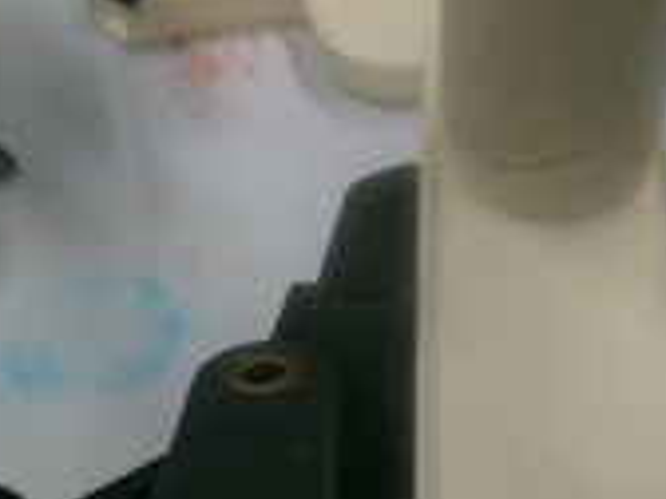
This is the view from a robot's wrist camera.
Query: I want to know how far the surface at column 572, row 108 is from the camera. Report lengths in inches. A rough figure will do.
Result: 3
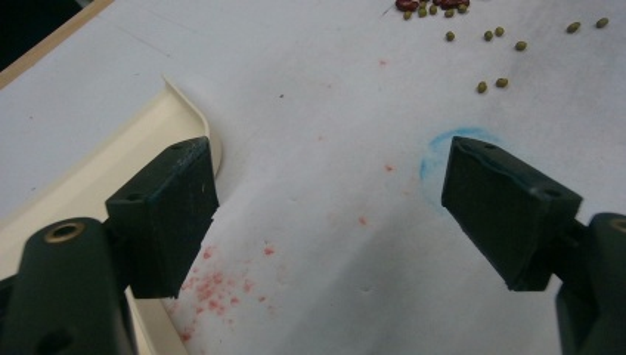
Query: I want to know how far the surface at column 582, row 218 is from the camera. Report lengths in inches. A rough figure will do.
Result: 5
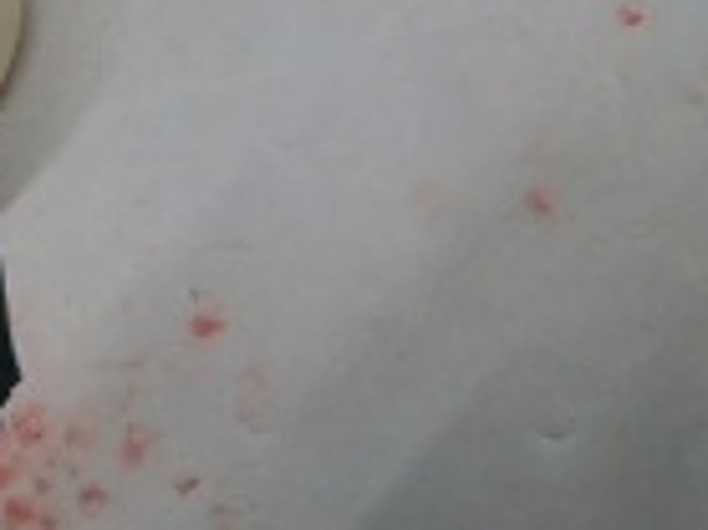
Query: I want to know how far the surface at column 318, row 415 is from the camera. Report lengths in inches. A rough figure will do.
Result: 5
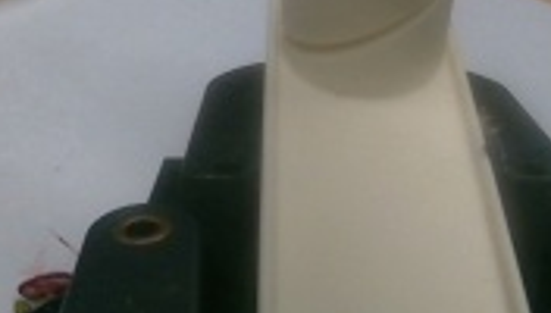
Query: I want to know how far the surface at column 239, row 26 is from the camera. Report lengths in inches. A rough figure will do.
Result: 12
